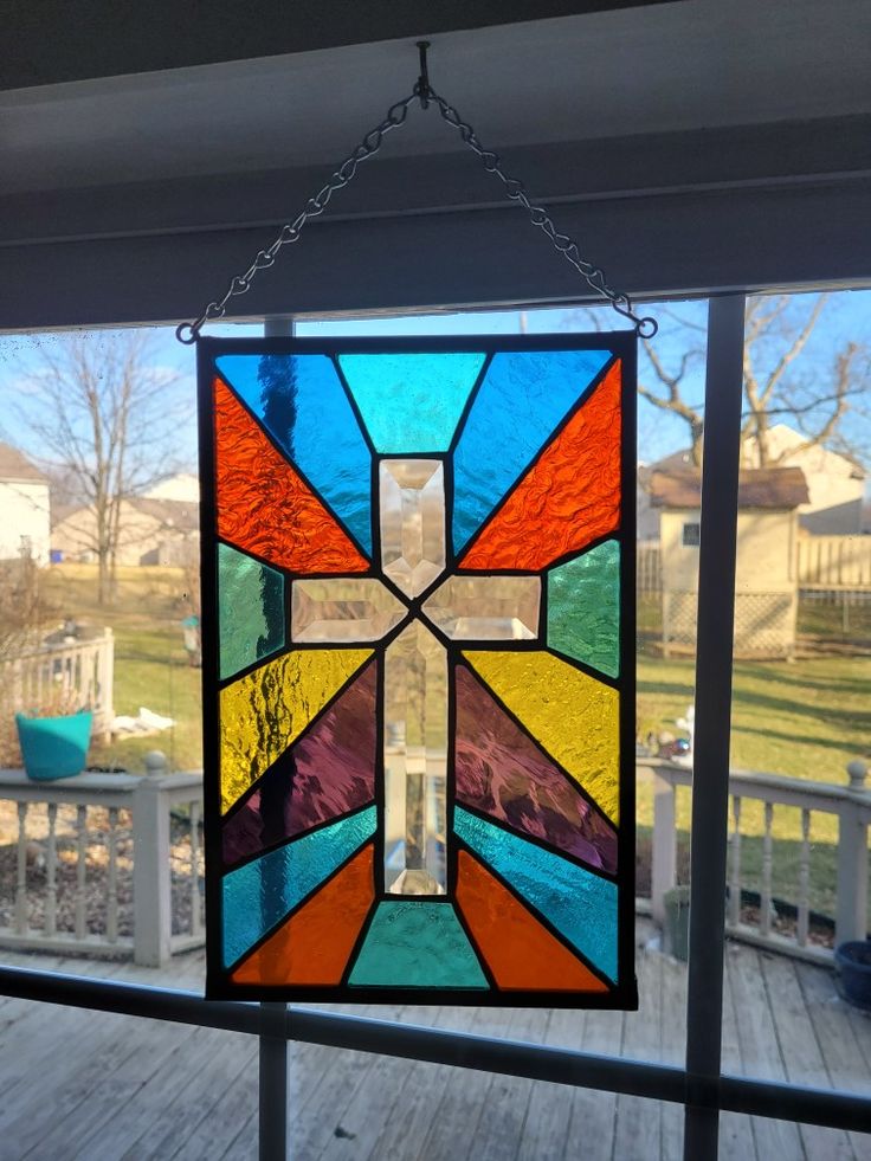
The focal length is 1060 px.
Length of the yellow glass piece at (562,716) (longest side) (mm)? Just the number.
131
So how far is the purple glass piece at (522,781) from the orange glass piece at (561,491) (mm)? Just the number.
180
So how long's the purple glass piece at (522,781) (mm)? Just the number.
158
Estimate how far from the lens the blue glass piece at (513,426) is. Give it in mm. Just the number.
645
